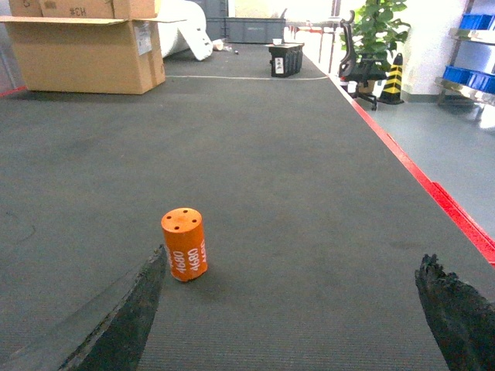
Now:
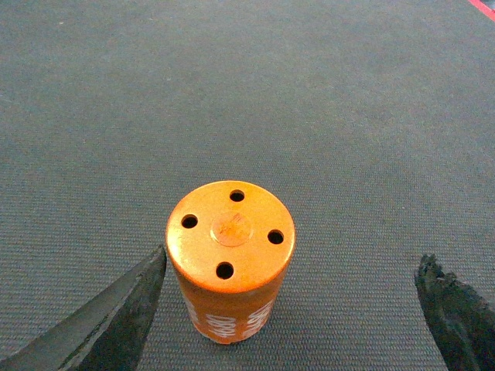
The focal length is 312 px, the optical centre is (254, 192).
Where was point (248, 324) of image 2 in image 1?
[189, 261]
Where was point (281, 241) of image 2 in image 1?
[195, 221]
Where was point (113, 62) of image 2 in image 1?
[148, 174]
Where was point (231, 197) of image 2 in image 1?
[183, 211]
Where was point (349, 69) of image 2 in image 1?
[278, 173]
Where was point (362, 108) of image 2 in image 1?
[277, 192]
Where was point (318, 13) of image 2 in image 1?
[270, 142]
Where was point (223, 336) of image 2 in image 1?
[182, 272]
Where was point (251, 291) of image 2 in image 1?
[183, 232]
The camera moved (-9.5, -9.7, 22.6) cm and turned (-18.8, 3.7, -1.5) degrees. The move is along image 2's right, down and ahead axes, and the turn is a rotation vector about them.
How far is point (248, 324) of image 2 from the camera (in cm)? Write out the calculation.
Same point in image 1: (189, 261)
Lens distortion: small
Without the rotation = (189, 261) rotated by (18.8, -3.7, 1.5) degrees = (168, 156)
Disparity in y = 156 - 324 = -168 px
Pixels from centre = 156 - 192 = -36 px
Depth = (focal length * move down - pixels from centre * move ahead) / disparity = (312 * (-9.7) - (-36) * 22.6) / (-168) = (-3026.4 - (-813.6)) / (-168) = -2212.8 / (-168) = 13.2 cm
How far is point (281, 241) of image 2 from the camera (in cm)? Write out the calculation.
Same point in image 1: (195, 221)
Lens distortion: small
Without the rotation = (195, 221) rotated by (18.8, -3.7, 1.5) degrees = (173, 115)
Disparity in y = 115 - 241 = -126 px
Pixels from centre = 115 - 192 = -77 px
Depth = (focal length * move down - pixels from centre * move ahead) / disparity = (312 * (-9.7) - (-77) * 22.6) / (-126) = (-3026.4 - (-1740.2)) / (-126) = -1286.2 / (-126) = 10.2 cm
